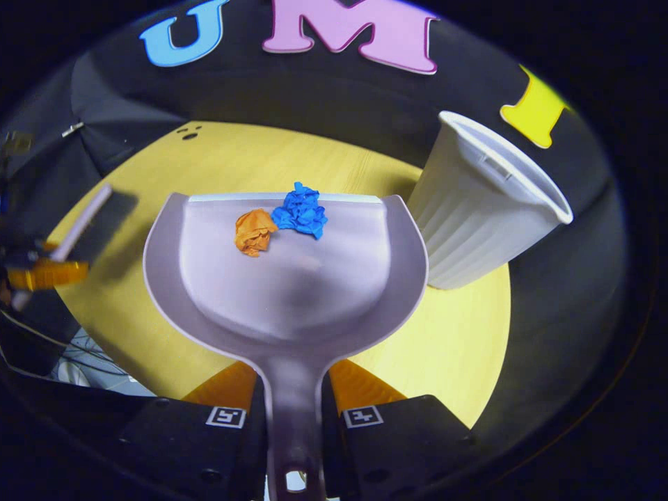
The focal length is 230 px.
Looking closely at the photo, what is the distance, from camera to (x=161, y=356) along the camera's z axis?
187mm

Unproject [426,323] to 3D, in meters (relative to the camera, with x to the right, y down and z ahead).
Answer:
(0.132, 0.111, 0.274)

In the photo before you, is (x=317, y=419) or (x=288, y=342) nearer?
(x=317, y=419)

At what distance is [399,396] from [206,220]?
0.609 feet

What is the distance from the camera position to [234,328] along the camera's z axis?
128mm

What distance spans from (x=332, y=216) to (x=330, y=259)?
0.041m

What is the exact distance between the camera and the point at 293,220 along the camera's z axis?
0.164m

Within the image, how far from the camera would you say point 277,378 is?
89mm

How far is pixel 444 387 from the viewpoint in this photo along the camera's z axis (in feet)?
0.738

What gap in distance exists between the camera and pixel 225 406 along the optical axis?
5.9 cm

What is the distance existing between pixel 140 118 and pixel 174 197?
0.663 meters

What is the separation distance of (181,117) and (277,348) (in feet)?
2.601

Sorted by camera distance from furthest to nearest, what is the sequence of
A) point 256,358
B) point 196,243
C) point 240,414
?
point 196,243, point 256,358, point 240,414

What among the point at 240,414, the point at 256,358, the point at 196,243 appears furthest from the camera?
the point at 196,243

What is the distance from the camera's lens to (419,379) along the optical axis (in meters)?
0.230

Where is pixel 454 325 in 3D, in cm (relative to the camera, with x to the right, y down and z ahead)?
(18.2, 12.1, 27.7)

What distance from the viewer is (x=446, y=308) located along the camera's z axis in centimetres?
29.0

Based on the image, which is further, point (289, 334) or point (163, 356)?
point (163, 356)

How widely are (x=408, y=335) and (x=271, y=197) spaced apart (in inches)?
9.70

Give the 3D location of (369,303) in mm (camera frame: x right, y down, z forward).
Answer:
(26, 41, 152)

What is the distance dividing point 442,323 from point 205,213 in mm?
324

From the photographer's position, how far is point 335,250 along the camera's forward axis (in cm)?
16.6

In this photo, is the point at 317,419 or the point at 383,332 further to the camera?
the point at 383,332
